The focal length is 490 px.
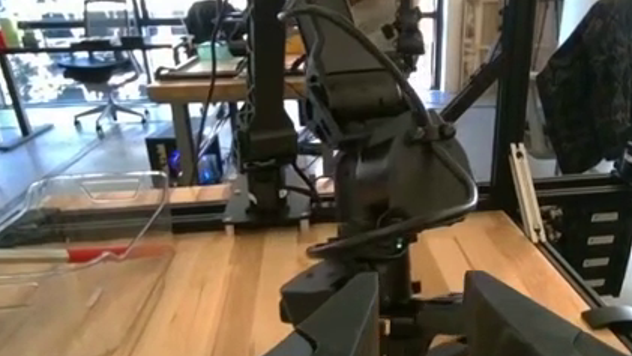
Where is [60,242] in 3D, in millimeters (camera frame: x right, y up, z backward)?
(-356, -93, -733)

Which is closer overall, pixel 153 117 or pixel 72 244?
pixel 72 244

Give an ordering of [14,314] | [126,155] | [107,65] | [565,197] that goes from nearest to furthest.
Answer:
[14,314], [565,197], [126,155], [107,65]

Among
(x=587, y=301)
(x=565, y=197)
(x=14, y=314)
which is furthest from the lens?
(x=565, y=197)

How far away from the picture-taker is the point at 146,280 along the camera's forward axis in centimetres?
61.9

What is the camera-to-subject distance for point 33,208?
788mm

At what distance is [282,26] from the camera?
58.7 cm

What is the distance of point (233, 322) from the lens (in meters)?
0.53

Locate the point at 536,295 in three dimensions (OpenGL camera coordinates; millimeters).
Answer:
(250, -133, -517)

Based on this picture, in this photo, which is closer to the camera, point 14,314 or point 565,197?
point 14,314

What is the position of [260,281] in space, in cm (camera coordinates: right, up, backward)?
(-6.5, -12.6, -59.6)

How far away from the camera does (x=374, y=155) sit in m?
0.35

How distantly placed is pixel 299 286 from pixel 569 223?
566 mm

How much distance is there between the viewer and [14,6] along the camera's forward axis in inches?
163.85

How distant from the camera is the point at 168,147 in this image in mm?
2646

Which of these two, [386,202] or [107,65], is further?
[107,65]

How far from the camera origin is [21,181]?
3422mm

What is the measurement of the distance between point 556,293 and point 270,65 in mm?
432

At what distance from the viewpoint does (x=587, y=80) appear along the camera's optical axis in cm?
189.7

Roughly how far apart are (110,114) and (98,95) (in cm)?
20.8

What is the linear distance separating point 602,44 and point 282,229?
1.73 metres

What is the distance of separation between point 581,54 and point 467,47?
8.212 feet

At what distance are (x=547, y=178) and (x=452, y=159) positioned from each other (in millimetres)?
552
